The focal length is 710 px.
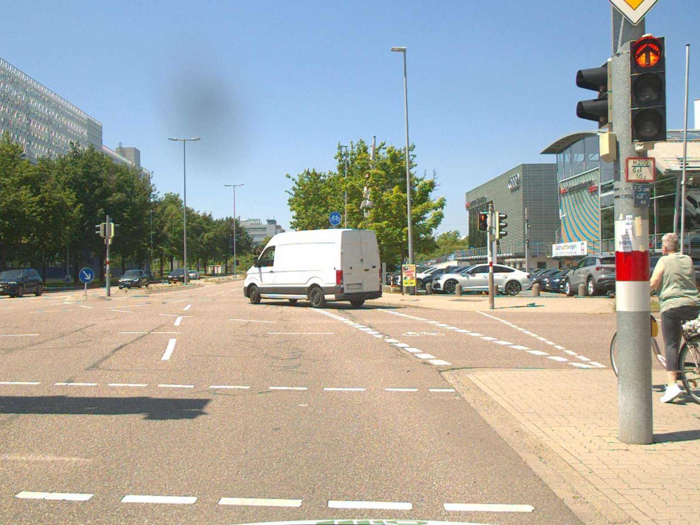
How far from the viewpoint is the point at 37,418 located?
668cm

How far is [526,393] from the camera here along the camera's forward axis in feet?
26.6

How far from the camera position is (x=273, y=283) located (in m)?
25.3

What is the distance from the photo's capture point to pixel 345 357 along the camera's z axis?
11.2 m

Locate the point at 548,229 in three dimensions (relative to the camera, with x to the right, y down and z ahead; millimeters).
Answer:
(21275, -3357, 76099)

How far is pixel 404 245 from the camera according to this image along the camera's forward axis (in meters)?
33.0

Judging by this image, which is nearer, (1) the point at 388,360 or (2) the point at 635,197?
(1) the point at 388,360

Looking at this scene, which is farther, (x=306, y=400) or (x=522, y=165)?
(x=522, y=165)

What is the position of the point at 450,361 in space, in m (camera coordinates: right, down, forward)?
(1.53, 1.43, 10.77)

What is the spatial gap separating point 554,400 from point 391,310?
1407cm

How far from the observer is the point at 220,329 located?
51.2ft

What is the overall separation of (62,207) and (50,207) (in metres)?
1.37

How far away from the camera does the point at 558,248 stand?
201 feet

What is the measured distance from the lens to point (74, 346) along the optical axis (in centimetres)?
1232

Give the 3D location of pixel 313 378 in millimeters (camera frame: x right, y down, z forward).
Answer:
(-469, 1430, 9153)

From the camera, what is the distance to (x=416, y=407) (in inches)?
292

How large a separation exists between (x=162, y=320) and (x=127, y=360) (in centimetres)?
759

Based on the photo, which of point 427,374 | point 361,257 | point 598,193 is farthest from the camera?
point 598,193

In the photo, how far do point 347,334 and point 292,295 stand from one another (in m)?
10.1

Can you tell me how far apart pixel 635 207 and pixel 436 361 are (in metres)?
42.9

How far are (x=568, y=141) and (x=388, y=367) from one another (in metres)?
55.9

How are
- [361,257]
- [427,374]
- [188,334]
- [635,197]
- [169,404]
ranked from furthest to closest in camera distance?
[635,197]
[361,257]
[188,334]
[427,374]
[169,404]

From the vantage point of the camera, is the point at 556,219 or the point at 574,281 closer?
the point at 574,281
